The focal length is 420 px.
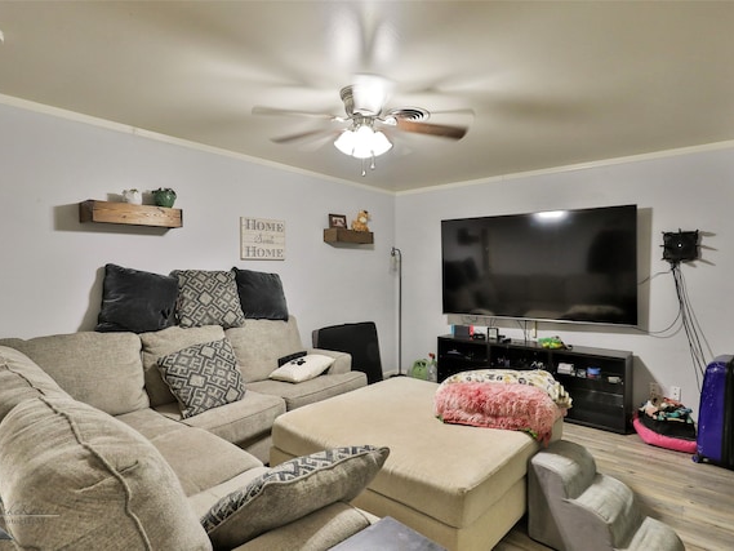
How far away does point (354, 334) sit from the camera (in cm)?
439

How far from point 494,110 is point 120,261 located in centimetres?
264

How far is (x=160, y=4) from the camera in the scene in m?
1.55

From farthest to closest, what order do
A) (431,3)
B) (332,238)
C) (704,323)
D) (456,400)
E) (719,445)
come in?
(332,238) > (704,323) > (719,445) > (456,400) > (431,3)

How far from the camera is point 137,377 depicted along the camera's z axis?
2544 mm

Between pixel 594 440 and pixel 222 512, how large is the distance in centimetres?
324

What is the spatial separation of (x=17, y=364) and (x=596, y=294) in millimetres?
3937

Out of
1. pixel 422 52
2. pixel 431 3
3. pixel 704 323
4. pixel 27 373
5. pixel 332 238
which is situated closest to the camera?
pixel 27 373

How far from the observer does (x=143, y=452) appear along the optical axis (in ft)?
2.47

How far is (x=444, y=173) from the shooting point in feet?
14.0

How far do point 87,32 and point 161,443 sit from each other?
1.83 metres

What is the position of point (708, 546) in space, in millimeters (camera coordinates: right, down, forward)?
(1659, 1316, 2043)

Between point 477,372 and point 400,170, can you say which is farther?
point 400,170

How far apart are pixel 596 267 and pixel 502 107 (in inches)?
75.0

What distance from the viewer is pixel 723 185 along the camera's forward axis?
3256 millimetres

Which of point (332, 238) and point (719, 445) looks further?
point (332, 238)

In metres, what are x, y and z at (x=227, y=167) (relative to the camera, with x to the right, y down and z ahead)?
(-1.16, -0.90, 3.49)

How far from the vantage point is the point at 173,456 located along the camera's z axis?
1.87 meters

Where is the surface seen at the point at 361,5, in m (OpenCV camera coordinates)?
(-0.02, -1.00, 1.56)

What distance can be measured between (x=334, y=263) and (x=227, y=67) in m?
2.60

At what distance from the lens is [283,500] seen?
37.8 inches

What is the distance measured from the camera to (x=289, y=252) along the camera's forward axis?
3.98 meters

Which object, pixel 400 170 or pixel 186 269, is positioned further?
pixel 400 170
